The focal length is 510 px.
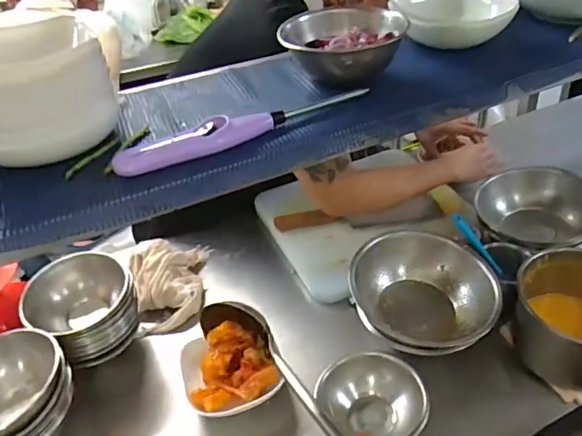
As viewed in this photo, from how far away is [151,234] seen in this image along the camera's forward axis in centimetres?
107.1

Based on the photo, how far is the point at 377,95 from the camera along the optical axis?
582mm

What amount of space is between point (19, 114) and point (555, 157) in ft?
4.93

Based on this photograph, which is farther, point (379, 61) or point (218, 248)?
point (218, 248)

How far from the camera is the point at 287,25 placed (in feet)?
2.03

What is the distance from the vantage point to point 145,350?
0.87m

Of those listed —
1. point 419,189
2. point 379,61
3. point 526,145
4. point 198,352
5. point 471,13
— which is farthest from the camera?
point 526,145

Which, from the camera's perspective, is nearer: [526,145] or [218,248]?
[218,248]

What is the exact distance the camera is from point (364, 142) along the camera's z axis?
54.6 cm

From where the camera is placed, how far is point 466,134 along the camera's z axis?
1.10m

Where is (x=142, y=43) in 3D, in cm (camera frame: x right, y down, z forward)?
(-57.4, -67.8, 202.5)

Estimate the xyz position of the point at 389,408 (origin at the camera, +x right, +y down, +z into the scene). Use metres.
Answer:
(0.142, 0.273, 0.720)

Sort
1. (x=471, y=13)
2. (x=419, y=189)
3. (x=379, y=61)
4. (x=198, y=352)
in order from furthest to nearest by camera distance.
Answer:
(x=419, y=189)
(x=198, y=352)
(x=471, y=13)
(x=379, y=61)

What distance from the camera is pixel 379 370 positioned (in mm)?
724

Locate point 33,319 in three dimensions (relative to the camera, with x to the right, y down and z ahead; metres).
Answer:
(-0.379, 0.150, 0.783)

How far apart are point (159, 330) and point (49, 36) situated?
1.638 ft

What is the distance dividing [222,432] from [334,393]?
0.558ft

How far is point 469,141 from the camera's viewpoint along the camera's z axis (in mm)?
1101

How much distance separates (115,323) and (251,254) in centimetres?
30.5

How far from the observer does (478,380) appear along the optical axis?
779mm

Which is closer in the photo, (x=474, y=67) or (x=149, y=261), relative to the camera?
(x=474, y=67)

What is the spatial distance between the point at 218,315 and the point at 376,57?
43.7 cm

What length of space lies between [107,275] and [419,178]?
580mm
